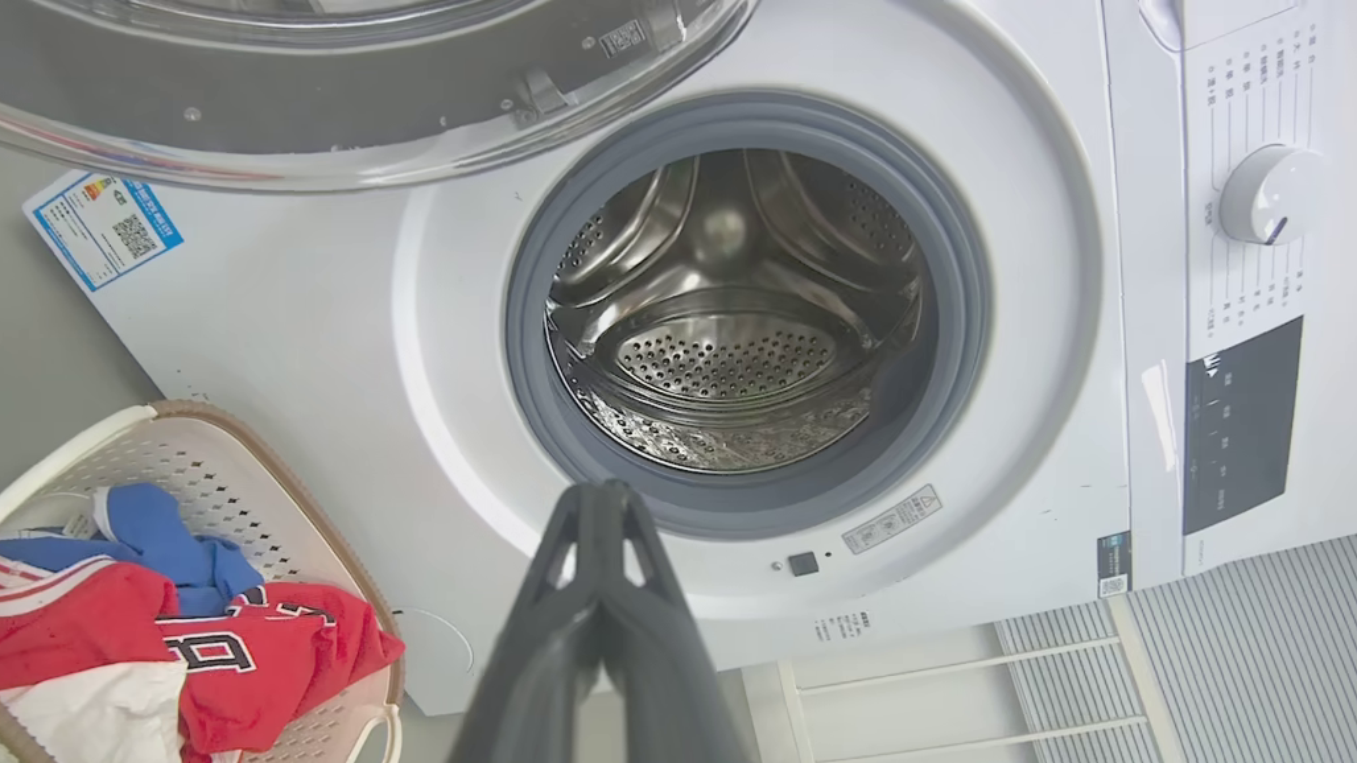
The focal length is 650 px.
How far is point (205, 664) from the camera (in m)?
0.420
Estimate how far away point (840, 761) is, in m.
1.927
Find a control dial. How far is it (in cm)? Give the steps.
Position in the image: (1274, 196)
Edges: (1262, 244), (1274, 144)
Size in the image = √((1274 − 1262)² + (244 − 144)²) = 101 px
Real size ≈ 6.0 cm
Depth = focal length × real size / size in the image = 650 × 6.0 / 101 = 38.6 cm
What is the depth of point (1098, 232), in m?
0.400
